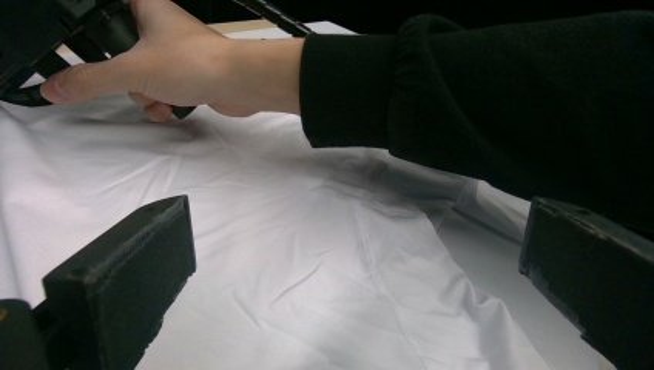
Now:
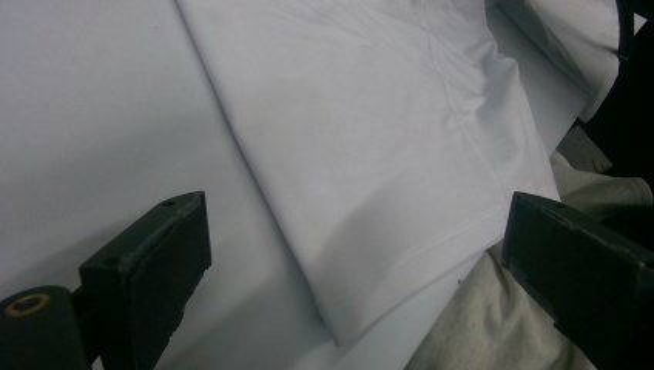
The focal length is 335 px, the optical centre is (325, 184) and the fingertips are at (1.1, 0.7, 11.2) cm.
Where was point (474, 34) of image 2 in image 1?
[441, 273]
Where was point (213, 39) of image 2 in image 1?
out of view
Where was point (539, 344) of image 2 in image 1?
out of view
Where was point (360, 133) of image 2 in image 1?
out of view
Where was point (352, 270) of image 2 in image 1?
out of view
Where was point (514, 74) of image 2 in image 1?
[504, 315]
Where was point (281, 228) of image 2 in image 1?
out of view
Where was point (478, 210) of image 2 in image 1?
out of view
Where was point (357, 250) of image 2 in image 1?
out of view
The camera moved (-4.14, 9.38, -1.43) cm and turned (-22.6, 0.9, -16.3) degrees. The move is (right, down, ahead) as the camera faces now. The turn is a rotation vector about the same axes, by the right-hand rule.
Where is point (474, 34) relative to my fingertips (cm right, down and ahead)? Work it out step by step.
In image 1: (441, 273)
Lens distortion: small
Without the rotation = (441, 273) rotated by (22.6, -0.9, 16.3) degrees = (421, 167)
Shift in y = 167 − 34 = 133 px
Pixels from centre = 167 − 184 = -17 px
Depth = (focal length × move down − pixels from centre × move ahead) / shift = (335 × 9.38 − (-17) × (-1.43)) / 133 = (3142.3 − 24.31) / 133 = 3117.99 / 133 = 23.4 cm
Right of the camera = (x − centre x) × depth / focal length = (474 − 325) × 23.4 / 335 = 10.4 cm
Down from the camera = (y − centre y) × depth / focal length = (34 − 184) × 23.4 / 335 = -10.5 cm
From the fingertips = (right, down, depth) − fingertips = (10.4, -10.5, 23.4) − (1.1, 0.7, 11.2) = (9.3, -11.2, 12.2) cm
Between the fingers? no
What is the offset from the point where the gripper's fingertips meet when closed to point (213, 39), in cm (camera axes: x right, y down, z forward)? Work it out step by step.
In image 1: out of view, so can't triangulate
Depth by eye ≈ 14.2 cm
Right of the camera = (x − centre x) × depth / focal length = (213 − 325) × 14.2 / 335 = -4.7 cm
Down from the camera = (y − centre y) × depth / focal length = (39 − 184) × 14.2 / 335 = -6.1 cm
From the fingertips = (right, down, depth) − fingertips = (-4.7, -6.1, 14.2) − (1.1, 0.7, 11.2) = (-5.8, -6.8, 3.0) cm
Between the fingers? no
